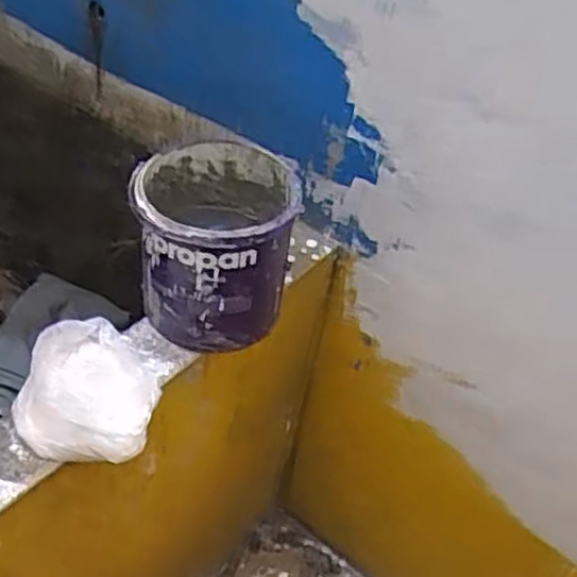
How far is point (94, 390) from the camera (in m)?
0.754
